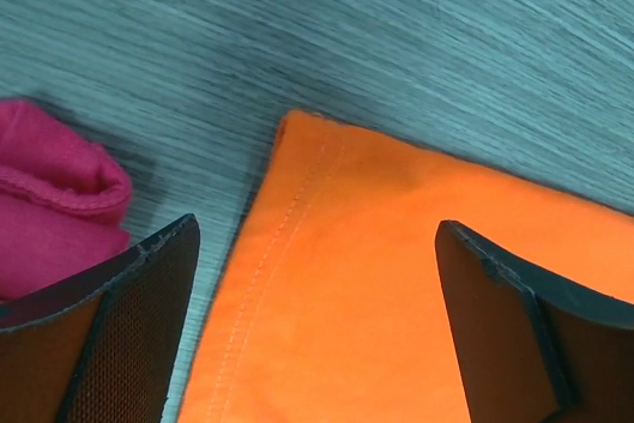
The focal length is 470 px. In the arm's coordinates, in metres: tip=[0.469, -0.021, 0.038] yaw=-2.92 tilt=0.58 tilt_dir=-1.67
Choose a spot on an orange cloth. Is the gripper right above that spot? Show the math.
Orange cloth: at (326, 356)
Where the gripper would land: (309, 199)
Offset right in the image ≈ 0.007 m
Offset up in the image ≈ -0.074 m
Image right, in the arm's axes = (cos(yaw), sin(yaw)) = (cos(-2.92), sin(-2.92)) = (-0.976, -0.220)
Image up, in the arm's axes = (-sin(yaw), cos(yaw)) = (0.220, -0.976)
Move = offset right * image right + offset up * image up = 0.007 * (-0.976, -0.220) + (-0.074) * (0.220, -0.976) = (-0.023, 0.071) m
New position = tip + move = (0.469, -0.021) + (-0.023, 0.071) = (0.446, 0.050) m
Length of the move = sqrt((-0.023)^2 + 0.071^2) = 0.075 m
Lined up (within 0.02 m)? 0.075 >= 0.02, so no
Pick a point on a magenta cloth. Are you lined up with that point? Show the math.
Magenta cloth: at (38, 198)
Where the gripper would land: (309, 199)
Offset right in the image ≈ -0.080 m
Offset up in the image ≈ 0.015 m
Image right, in the arm's axes = (cos(yaw), sin(yaw)) = (cos(-2.92), sin(-2.92)) = (-0.976, -0.220)
Image up, in the arm's axes = (-sin(yaw), cos(yaw)) = (0.220, -0.976)
Move = offset right * image right + offset up * image up = -0.080 * (-0.976, -0.220) + 0.015 * (0.220, -0.976) = (0.081, 0.003) m
New position = tip + move = (0.469, -0.021) + (0.081, 0.003) = (0.550, -0.018) m
Length of the move = sqrt(0.081^2 + 0.003^2) = 0.081 m
Lined up (within 0.02 m)? 0.081 >= 0.02, so no
